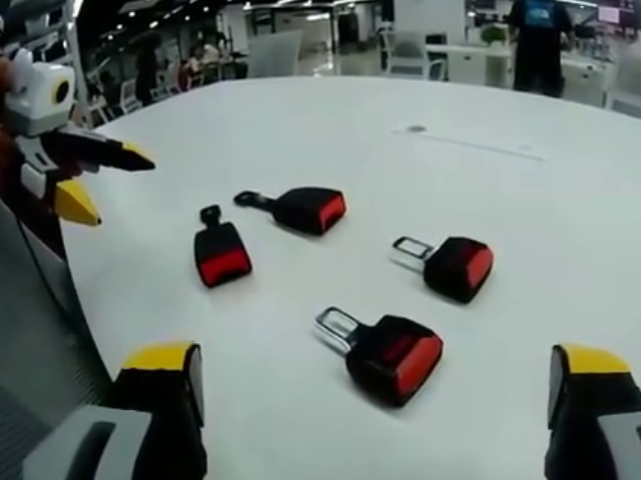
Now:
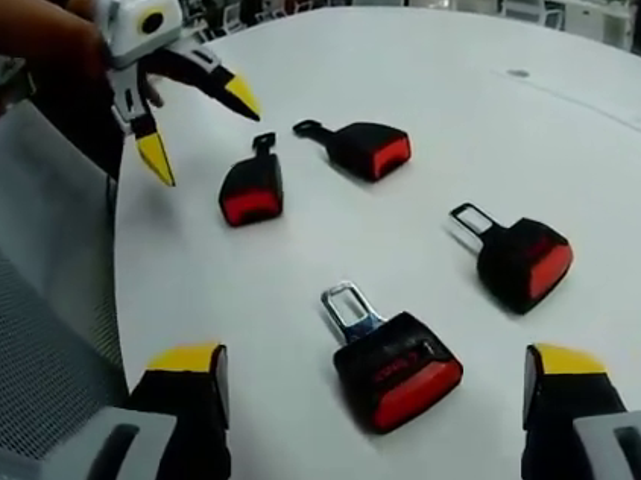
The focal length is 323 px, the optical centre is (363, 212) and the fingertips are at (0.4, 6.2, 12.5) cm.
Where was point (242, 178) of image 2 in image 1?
[210, 243]
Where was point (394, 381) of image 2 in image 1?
[401, 358]
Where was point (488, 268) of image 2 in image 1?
[432, 277]
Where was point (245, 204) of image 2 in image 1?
[220, 264]
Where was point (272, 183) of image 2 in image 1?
[241, 244]
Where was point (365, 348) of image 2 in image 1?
[368, 343]
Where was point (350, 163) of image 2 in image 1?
[295, 222]
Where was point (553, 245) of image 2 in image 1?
[477, 250]
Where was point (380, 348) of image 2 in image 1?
[380, 339]
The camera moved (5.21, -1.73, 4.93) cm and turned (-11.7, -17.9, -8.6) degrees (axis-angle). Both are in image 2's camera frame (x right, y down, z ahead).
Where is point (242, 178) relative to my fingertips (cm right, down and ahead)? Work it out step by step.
Match in image 1: (210, 243)
Lens distortion: too large to triangulate
Depth by eye ≈ 25.9 cm
Right of the camera ≈ -10.3 cm
Down from the camera ≈ -2.9 cm
From the fingertips = (right, down, depth) - fingertips = (-10.3, -2.9, 25.9) - (0.4, 6.2, 12.5) = (-10.7, -9.1, 13.4) cm
Between the fingers? no
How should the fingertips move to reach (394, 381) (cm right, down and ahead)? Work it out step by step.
Match in image 1: (401, 358)
Lens distortion: large, but it has little effect on this depth
Without the rotation = (401, 358) rotated by (11.7, 17.9, 8.6) degrees = (485, 304)
Shift in x = 485 - 394 = 91 px
Pixels from centre = 485 - 363 = 122 px
Depth = (focal length × move right - pixels from centre × move ahead) / shift = (323 × 5.21 - 122 × 4.93) / 91 = (1682.83 - 601.46) / 91 = 1081.37 / 91 = 11.9 cm
Right of the camera ≈ 1.3 cm
Down from the camera ≈ 6.9 cm
From the fingertips = (right, down, depth) - fingertips = (1.3, 6.9, 11.9) - (0.4, 6.2, 12.5) = (0.9, 0.7, -0.6) cm
Between the fingers? yes
